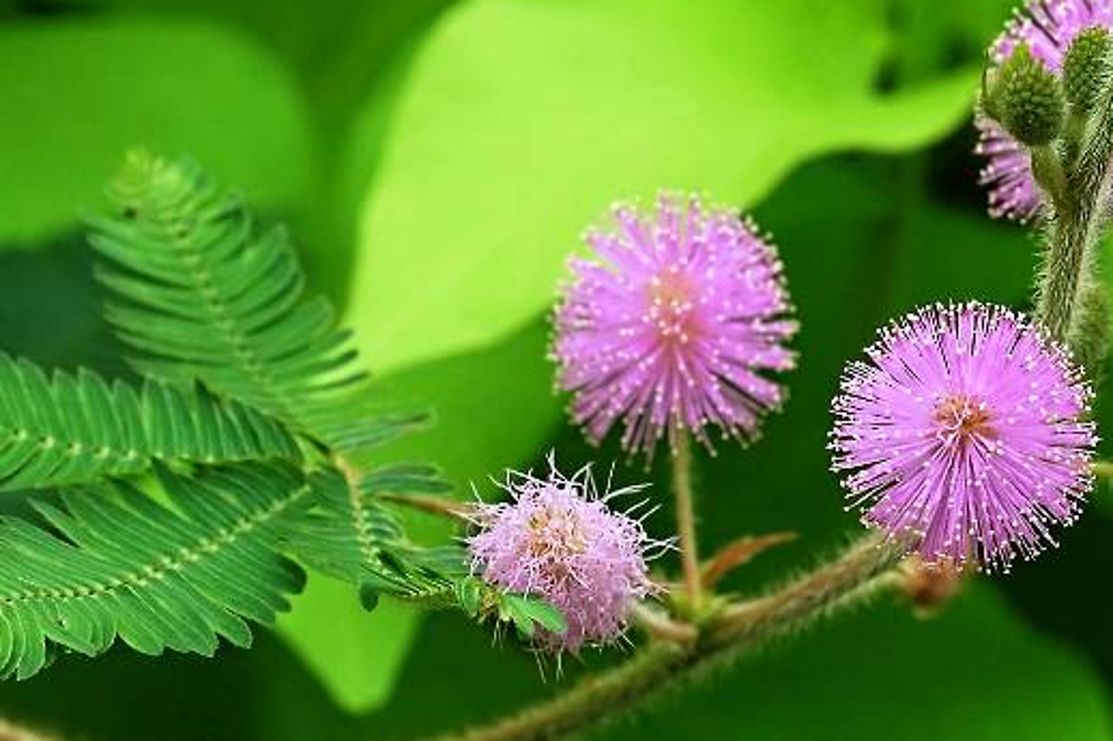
Between the bristly plant stem seen at (1101, 153) and the fern-like compound leaf seen at (228, 306), the one lying at greater depth is the fern-like compound leaf.
The distance between the camera and the spot at pixel (153, 220) comes out to 10.3 inches.
The spot at pixel (142, 194) lies at roughly 10.3 inches from the camera.
The fern-like compound leaf seen at (228, 306) and the bristly plant stem seen at (1101, 153) sit about 3.3 inches from each other.
Relative to the camera, the spot at pixel (74, 441) sits at a depth of 9.4 inches.
A string stretched from the spot at pixel (142, 194) to the spot at pixel (153, 220) would measure 0.1 inches.
